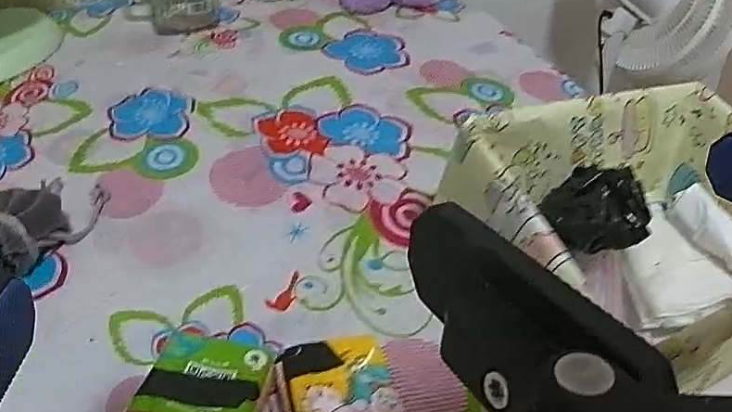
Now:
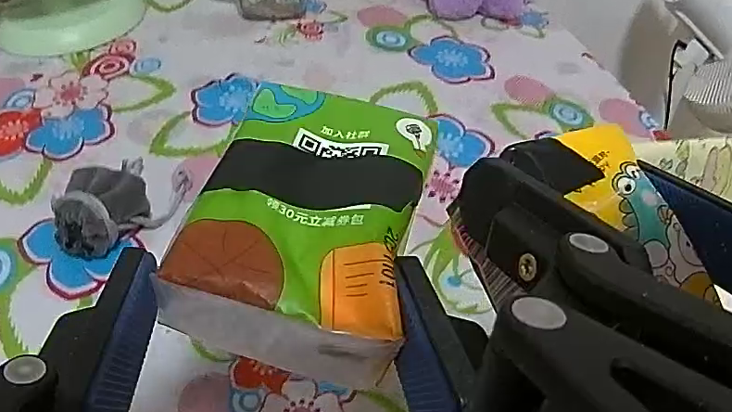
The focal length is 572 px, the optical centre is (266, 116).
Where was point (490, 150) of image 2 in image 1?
[407, 138]
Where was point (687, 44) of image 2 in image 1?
[614, 12]
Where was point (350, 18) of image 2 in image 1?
[263, 22]
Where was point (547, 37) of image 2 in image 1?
[463, 20]
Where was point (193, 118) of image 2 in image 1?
[109, 134]
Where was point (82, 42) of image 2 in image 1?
[2, 72]
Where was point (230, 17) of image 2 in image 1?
[145, 34]
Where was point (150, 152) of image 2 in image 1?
[69, 171]
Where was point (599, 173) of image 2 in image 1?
moved
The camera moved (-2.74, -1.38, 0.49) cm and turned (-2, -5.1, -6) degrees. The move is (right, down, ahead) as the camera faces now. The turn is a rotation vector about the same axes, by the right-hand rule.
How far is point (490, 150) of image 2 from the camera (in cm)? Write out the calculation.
Match in image 1: (407, 138)
Lens distortion: too large to triangulate
Estimated depth ~ 41.5 cm
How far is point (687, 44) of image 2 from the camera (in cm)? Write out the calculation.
Match in image 1: (614, 12)
Lens distortion: too large to triangulate
Estimated depth ~ 67.1 cm
